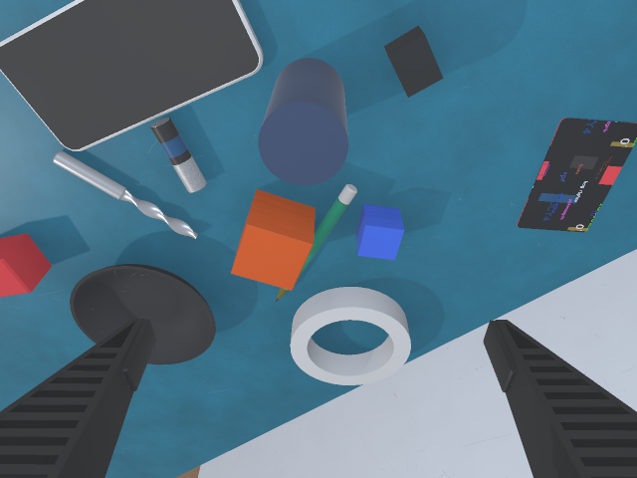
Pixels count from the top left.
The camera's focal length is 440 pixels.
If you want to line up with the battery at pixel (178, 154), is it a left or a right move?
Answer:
Left
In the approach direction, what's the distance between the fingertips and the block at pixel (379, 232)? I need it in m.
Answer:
~0.165 m
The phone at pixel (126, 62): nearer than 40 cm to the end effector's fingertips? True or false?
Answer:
True
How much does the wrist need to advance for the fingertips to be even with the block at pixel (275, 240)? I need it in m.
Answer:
~0.148 m
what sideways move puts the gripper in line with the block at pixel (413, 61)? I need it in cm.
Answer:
5.1 cm right
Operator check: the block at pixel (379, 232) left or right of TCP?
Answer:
Right
